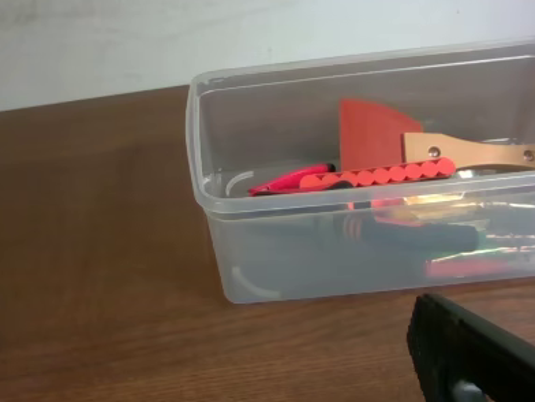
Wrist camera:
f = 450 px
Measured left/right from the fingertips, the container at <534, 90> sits 283mm right.
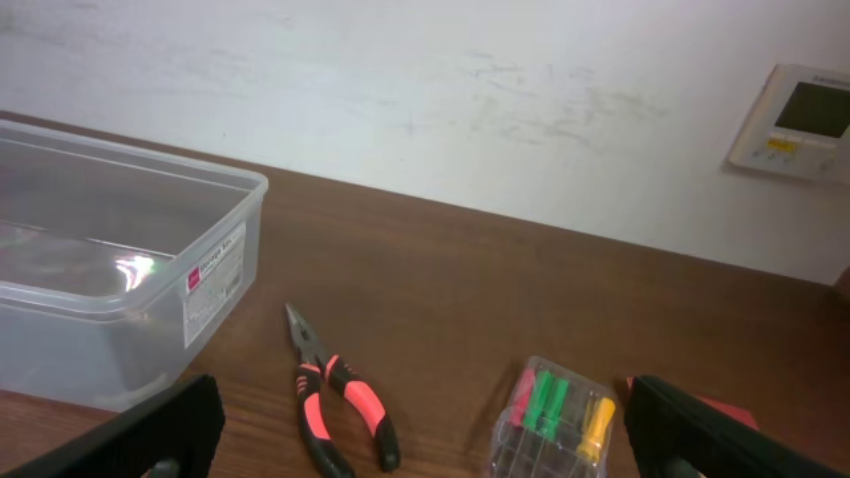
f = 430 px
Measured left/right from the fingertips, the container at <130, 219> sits 269mm left.
